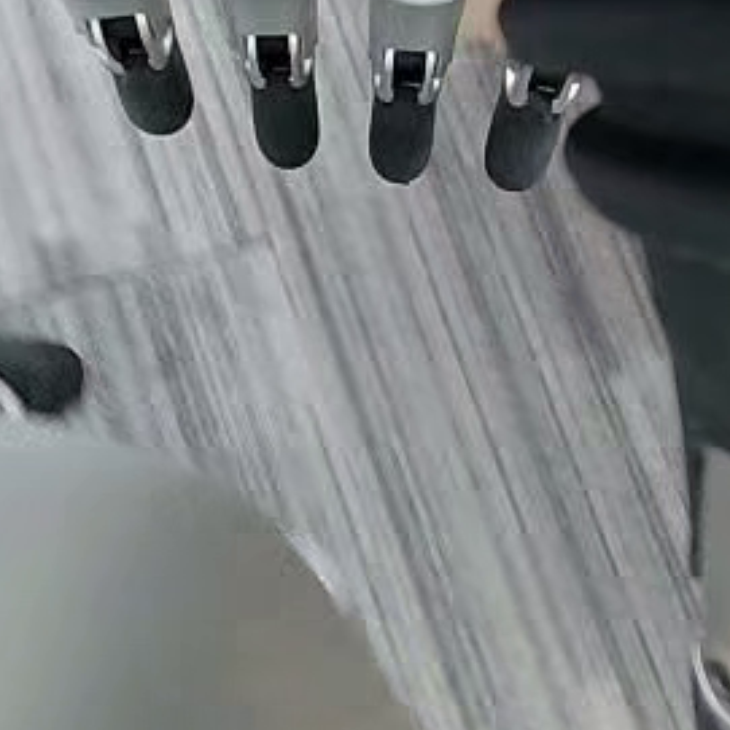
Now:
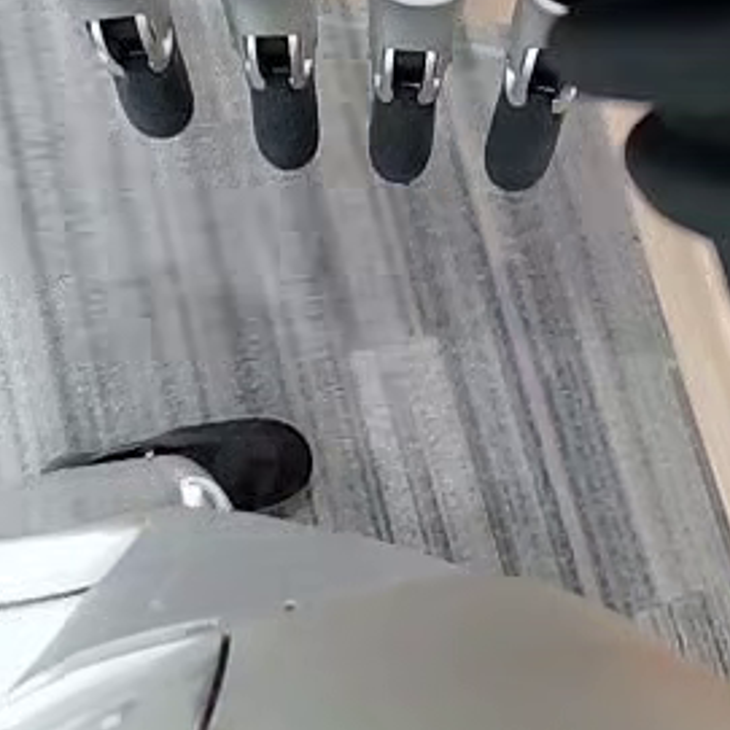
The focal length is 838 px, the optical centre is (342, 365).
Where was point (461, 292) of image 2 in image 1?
hidden
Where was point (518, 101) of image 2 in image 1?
on the gripper
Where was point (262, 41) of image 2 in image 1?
on the gripper
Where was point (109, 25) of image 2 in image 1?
on the gripper
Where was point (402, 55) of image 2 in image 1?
on the gripper
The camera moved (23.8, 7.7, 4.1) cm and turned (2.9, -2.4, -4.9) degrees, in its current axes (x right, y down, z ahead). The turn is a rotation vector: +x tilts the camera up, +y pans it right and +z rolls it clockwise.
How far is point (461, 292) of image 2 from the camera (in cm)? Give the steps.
In image 1: hidden, so can't triangulate
Depth by eye ≈ 66.5 cm
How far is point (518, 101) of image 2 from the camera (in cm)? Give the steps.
In image 1: it moves with the camera, so can't triangulate
Depth by eye ≈ 16.0 cm
